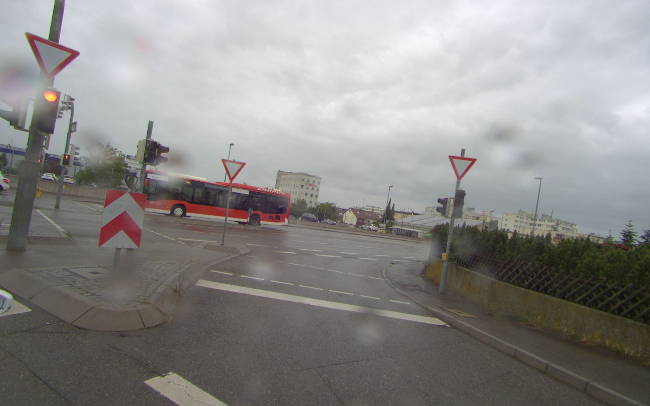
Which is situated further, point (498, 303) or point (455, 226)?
point (455, 226)

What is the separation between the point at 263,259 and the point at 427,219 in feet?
17.7

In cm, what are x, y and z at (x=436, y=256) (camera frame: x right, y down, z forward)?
(420, 163, 1277)

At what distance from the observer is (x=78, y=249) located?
7.62m

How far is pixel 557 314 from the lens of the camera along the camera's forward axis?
6598mm

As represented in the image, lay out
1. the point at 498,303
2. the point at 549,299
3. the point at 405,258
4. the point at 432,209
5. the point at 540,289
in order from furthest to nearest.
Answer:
1. the point at 405,258
2. the point at 432,209
3. the point at 498,303
4. the point at 540,289
5. the point at 549,299

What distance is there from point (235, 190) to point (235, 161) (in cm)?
1493

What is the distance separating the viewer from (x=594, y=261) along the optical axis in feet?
21.4

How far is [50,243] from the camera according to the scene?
7.69 metres

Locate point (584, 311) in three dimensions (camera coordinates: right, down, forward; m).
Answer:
(4.76, 1.76, 6.17)

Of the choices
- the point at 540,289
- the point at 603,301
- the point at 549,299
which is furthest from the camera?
the point at 540,289

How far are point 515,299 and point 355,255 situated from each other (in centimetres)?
1165

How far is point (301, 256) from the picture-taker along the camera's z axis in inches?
551

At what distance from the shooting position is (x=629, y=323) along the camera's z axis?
5499mm

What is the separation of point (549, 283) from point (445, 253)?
4.75m

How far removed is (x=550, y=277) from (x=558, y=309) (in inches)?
29.3

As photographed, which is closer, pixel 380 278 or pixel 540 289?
pixel 540 289

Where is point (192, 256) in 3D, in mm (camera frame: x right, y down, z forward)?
(-3688, 1168, 9196)

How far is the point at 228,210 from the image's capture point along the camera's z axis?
25754 mm

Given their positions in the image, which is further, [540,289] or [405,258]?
[405,258]

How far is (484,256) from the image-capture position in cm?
915

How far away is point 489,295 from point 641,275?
309 cm

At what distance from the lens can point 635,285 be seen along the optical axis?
5597 millimetres
